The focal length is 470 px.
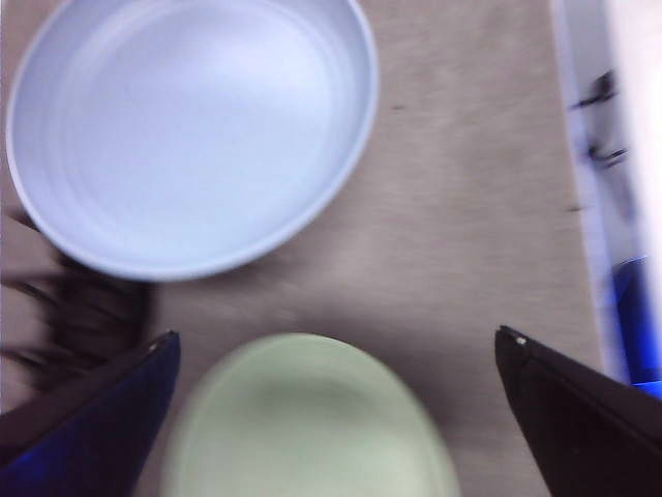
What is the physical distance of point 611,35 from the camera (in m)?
0.35

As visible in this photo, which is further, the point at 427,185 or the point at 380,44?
the point at 380,44

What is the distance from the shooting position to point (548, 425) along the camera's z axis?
9.0 centimetres

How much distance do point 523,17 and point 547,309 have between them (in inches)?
9.36

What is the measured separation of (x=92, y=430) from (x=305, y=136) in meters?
0.25

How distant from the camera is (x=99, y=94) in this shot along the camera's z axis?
0.27 m

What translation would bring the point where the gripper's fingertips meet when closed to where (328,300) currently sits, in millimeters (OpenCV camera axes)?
(-9, 10, 235)

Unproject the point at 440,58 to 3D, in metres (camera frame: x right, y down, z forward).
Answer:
(0.084, -0.159, 0.393)

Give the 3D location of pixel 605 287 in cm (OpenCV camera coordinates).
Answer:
(16.4, 2.3, 29.1)

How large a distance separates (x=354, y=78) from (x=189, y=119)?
0.349 feet

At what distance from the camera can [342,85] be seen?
0.992 ft

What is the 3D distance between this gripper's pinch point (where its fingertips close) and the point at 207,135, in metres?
0.19

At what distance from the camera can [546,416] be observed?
91mm

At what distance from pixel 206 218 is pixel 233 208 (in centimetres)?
1.7

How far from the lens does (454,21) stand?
0.40 metres

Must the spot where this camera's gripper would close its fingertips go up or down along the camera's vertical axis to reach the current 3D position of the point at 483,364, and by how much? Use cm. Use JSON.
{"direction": "down", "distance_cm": 4.5}

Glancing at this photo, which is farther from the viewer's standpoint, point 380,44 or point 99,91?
point 380,44

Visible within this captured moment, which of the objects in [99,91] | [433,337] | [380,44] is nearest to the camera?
[99,91]

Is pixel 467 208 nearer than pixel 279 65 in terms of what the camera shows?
No

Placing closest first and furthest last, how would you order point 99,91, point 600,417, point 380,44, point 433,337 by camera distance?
1. point 600,417
2. point 99,91
3. point 433,337
4. point 380,44

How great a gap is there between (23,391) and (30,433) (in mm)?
405

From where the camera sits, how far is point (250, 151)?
28.1cm

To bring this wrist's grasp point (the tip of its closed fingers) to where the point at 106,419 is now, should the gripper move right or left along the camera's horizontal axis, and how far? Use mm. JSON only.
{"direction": "left", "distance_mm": 39}

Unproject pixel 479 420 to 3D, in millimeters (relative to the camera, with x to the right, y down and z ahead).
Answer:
(25, 30, 83)

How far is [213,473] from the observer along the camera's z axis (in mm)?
62

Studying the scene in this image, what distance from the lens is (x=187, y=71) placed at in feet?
0.90

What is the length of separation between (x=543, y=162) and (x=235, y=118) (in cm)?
21.2
